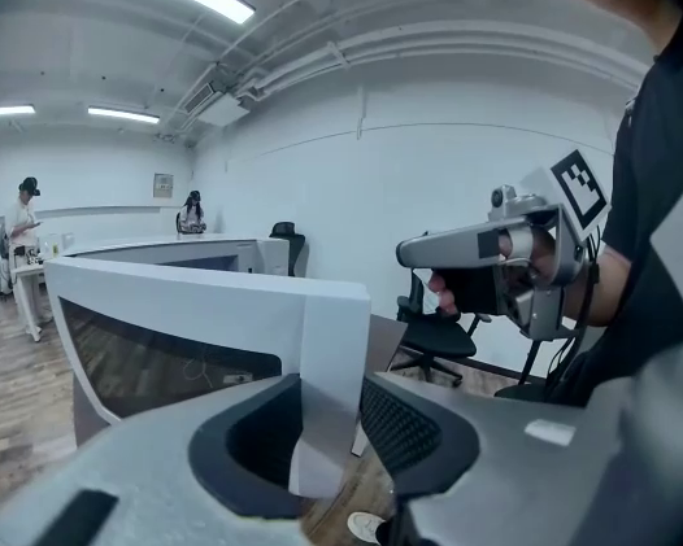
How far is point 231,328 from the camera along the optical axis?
0.241 feet

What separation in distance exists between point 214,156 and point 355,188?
321.7cm

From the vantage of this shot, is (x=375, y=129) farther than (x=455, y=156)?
Yes

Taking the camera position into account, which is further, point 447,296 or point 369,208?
point 369,208

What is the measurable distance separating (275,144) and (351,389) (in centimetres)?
307.6

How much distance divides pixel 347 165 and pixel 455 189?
43.25 inches

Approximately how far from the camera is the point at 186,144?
3342 mm

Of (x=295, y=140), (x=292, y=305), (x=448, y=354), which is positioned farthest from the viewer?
(x=295, y=140)

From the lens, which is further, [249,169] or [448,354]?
[249,169]

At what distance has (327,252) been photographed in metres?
2.211

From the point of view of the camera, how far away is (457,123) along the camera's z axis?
55.48 inches

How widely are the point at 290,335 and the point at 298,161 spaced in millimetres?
2644

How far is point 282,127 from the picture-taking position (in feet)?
7.490

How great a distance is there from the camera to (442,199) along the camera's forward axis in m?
1.599

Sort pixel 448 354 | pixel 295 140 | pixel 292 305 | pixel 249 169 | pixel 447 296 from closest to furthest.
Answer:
1. pixel 292 305
2. pixel 447 296
3. pixel 448 354
4. pixel 295 140
5. pixel 249 169

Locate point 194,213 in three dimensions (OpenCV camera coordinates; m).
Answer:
(-2.524, -1.070, 2.792)

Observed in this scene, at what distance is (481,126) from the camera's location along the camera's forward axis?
1320mm

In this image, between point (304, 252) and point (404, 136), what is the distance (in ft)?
5.442

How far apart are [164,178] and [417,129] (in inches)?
195.96

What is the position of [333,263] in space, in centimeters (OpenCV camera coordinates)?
(-9.3, -10.3, 219.4)

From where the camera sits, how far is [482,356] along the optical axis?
150.8cm

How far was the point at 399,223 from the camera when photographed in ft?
5.941

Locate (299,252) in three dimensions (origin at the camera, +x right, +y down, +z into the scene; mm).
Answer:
(-476, -239, 2179)
